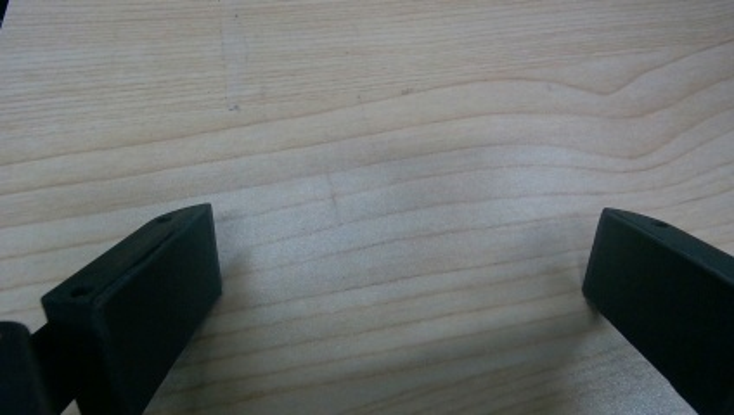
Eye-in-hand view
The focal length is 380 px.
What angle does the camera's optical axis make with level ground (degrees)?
around 67°
